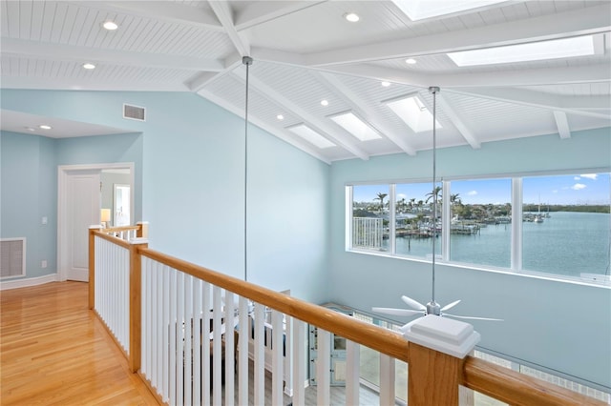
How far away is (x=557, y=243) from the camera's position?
534 cm

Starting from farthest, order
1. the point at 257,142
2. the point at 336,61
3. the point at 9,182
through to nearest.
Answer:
the point at 257,142 → the point at 9,182 → the point at 336,61

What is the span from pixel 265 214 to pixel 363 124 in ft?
9.35

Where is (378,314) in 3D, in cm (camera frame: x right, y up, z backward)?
(165, -254, -724)

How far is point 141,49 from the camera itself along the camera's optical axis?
3.76 metres

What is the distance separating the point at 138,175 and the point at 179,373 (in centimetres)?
418

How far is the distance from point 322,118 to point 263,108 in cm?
115

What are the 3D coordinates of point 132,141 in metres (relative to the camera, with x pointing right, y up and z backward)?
(-2.85, 1.01, -5.27)

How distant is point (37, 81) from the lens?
4.14 m

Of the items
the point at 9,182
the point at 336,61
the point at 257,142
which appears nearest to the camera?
the point at 336,61

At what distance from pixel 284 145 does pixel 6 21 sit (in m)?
5.13

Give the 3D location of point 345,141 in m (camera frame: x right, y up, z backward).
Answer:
(0.86, 1.34, -6.96)

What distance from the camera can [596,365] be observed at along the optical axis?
4.83 metres

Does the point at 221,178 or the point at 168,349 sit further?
the point at 221,178

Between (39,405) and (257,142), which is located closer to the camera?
(39,405)

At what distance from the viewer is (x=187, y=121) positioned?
5.82m

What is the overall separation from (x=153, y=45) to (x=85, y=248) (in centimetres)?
392

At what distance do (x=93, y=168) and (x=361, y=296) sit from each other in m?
6.14

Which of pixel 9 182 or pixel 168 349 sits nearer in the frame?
pixel 168 349

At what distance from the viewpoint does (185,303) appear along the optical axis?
5.77ft

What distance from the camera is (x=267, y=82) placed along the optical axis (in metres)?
5.16

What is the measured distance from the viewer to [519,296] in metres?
5.52

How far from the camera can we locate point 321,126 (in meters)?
6.34
